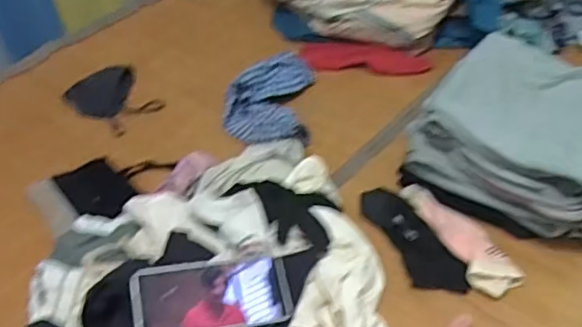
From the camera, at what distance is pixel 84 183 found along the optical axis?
885 mm

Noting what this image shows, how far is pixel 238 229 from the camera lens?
68.9cm

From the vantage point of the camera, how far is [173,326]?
598 millimetres

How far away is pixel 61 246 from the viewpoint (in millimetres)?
801

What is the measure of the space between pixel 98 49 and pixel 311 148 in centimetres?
54.3

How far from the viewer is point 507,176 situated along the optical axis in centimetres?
72.4

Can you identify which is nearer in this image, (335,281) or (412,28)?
(335,281)

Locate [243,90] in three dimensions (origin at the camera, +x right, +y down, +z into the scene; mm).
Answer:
(-80, -123, 987)

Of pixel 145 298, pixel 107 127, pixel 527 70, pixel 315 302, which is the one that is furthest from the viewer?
pixel 107 127

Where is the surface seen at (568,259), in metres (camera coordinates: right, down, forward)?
(0.356, 0.123, 0.750)

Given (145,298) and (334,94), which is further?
(334,94)

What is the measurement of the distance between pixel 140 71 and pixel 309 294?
2.021ft

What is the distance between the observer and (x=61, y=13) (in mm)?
1586

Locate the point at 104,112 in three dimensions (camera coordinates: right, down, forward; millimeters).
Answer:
(-332, -91, 1043)

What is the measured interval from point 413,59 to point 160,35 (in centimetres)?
51.1

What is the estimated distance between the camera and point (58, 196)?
2.913 ft

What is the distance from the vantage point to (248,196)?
70.3 centimetres

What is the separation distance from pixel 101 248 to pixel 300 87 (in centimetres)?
45.4

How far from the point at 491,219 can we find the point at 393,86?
0.329 metres

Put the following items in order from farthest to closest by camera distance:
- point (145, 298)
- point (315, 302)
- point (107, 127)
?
point (107, 127) > point (315, 302) > point (145, 298)

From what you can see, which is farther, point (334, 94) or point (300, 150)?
point (334, 94)

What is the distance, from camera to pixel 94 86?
3.483 feet

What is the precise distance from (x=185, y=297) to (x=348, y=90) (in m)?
0.539
